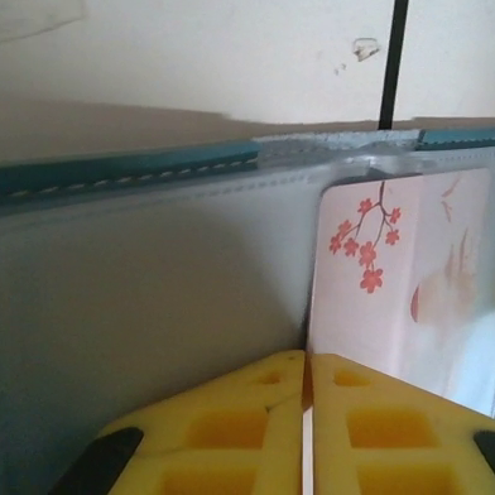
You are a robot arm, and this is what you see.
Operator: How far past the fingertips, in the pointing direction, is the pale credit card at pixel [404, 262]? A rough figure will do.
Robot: 26 mm
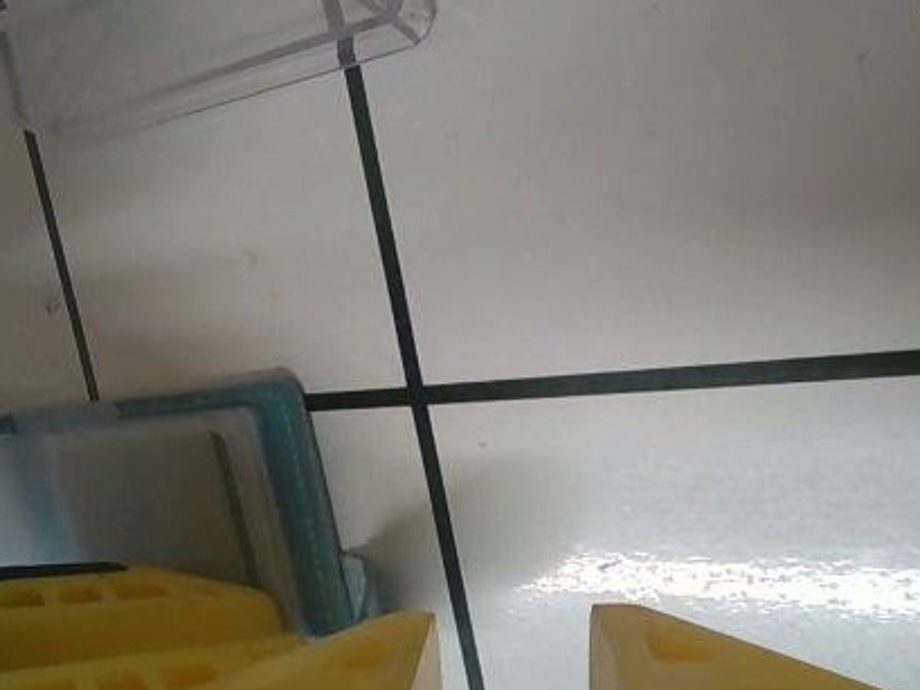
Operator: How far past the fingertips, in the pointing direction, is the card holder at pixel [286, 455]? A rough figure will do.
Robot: 91 mm
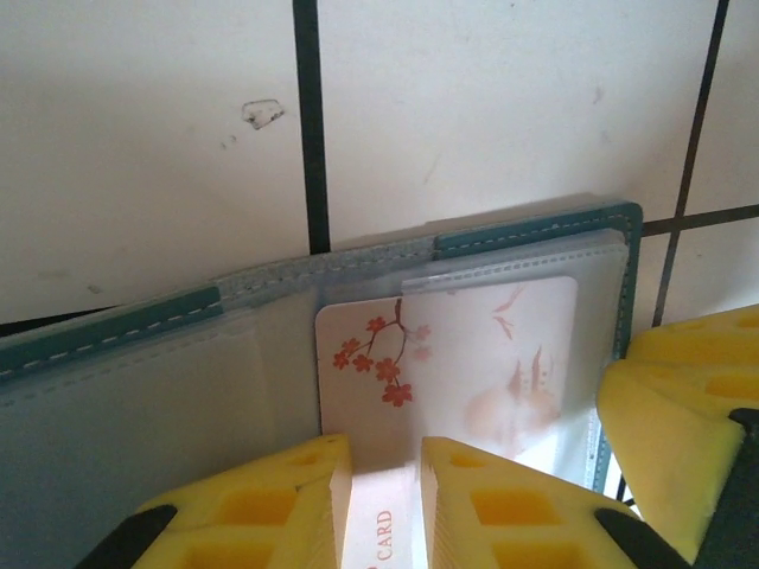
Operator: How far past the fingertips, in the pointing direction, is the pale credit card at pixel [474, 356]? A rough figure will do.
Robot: 22 mm
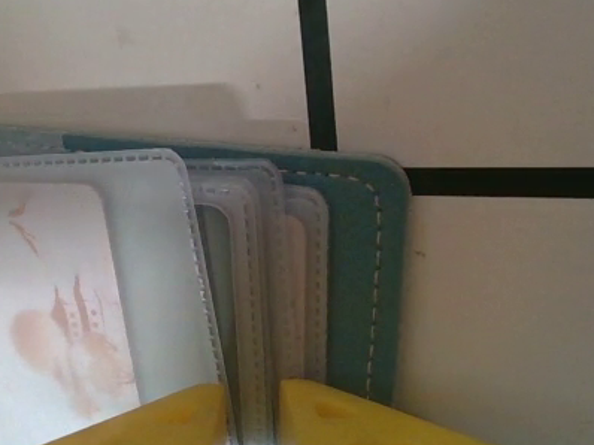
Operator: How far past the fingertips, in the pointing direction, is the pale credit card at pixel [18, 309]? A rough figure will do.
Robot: 16 mm
